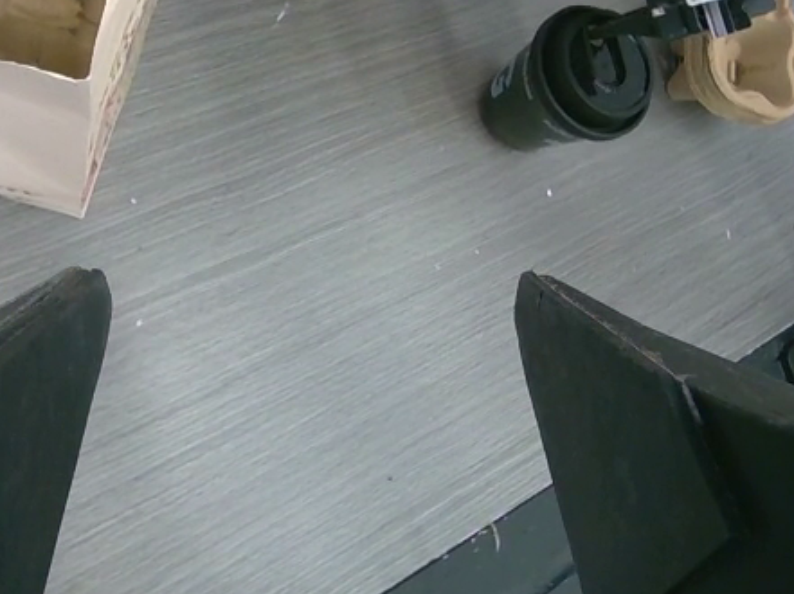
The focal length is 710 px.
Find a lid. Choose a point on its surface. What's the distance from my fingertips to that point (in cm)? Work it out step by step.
Where the fingertips would meet: pixel (309, 283), depth ≈ 14.9 cm
Lid: pixel (598, 80), depth ≈ 44.0 cm
Ahead = object depth - fingertip depth = 44.0 - 14.9 = 29.1 cm
Right of the fingertips ≈ 17.4 cm
Down from the fingertips ≈ -9.1 cm
Total distance = √(ahead² + right² + down²) = √(29.1² + 17.4² + (-9.1)²) = 35.1 cm
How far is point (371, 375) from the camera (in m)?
0.465
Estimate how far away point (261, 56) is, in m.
0.473
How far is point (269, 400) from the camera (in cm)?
43.8
